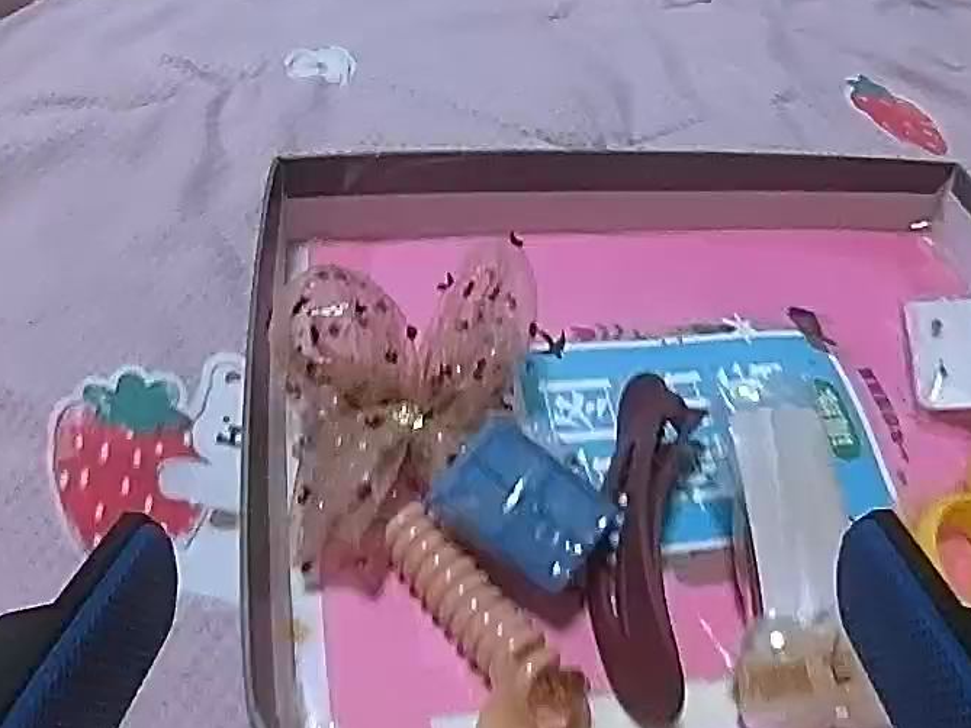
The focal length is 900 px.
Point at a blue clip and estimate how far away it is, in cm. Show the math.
Location: (515, 514)
Edges: (457, 457), (586, 565)
Apparent size = sqrt((586 - 457)^2 + (565 - 457)^2) = 168 px
Physical size ≈ 4.4 cm
Distance from the camera = focal length * physical size / apparent size = 900 * 4.4 / 168 = 23.6 cm
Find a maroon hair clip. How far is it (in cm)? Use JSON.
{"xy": [634, 572], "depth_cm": 22.1}
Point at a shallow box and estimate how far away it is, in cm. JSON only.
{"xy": [266, 399], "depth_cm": 24.3}
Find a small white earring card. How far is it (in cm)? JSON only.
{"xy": [958, 354], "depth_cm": 31.2}
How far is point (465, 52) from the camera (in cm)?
43.7
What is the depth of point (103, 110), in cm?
36.2
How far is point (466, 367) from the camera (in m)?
0.263
